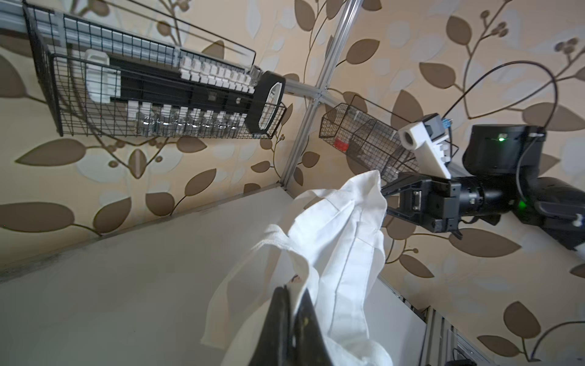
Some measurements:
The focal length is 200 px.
closest to lens, the point at (170,164) or the point at (362,106): The point at (170,164).
the point at (441,153) distance to camera: 30.1 cm.
the point at (362,106) distance from the point at (430,345): 71.3 cm.
nearer of the point at (337,169) and the point at (430,345): The point at (430,345).
the point at (322,181) depth estimate: 88.8 cm.
the point at (449,352) camera range: 57.9 cm.
straight-line distance the point at (449,352) to the point at (337,169): 62.1 cm.
